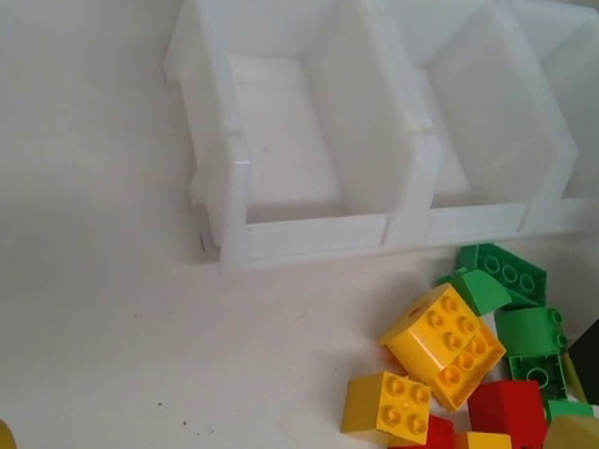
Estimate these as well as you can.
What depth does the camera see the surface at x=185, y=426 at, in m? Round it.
It's 0.26 metres away.
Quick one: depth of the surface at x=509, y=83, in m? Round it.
It's 0.40 metres away.
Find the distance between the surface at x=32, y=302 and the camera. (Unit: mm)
Looks like 258 millimetres.
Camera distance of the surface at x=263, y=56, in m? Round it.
Estimated at 0.39 metres.
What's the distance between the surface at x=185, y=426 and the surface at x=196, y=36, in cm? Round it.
Best guess: 21 centimetres.
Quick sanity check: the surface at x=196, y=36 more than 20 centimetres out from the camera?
yep
